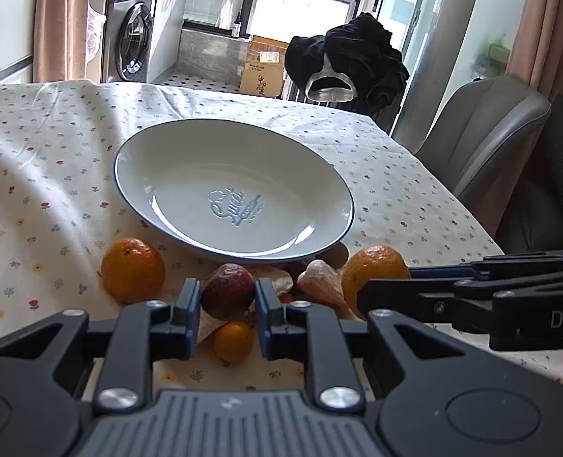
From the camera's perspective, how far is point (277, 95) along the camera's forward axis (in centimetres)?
248.7

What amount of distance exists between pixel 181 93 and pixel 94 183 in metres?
0.272

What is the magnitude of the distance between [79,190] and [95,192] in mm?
16

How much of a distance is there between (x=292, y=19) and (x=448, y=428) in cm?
305.1

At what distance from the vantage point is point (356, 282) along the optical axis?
0.586 ft

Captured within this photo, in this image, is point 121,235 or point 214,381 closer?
point 214,381

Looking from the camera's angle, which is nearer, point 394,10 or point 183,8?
point 394,10

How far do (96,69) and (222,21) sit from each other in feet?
5.133

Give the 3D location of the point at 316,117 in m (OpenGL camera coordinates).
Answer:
(0.059, 0.178, -0.592)

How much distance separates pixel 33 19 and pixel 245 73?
5.689ft

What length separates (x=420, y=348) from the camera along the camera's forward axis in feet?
0.276

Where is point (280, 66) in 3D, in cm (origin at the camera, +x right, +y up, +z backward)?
(1.5, 108.3, -239.4)

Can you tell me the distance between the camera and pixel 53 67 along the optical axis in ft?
3.346

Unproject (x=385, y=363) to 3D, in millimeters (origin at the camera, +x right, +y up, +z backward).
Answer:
(24, -31, -81)

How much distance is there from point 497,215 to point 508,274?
4.370 ft

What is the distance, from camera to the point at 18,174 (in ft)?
0.894

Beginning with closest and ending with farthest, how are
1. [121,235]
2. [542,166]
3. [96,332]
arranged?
[96,332]
[121,235]
[542,166]

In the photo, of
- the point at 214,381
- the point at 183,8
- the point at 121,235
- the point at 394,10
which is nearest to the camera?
the point at 214,381

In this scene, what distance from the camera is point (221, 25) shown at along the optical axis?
2.640m

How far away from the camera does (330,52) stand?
4.034 feet

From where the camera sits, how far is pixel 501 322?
0.111m

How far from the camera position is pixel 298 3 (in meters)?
2.545

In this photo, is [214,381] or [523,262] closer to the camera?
[523,262]
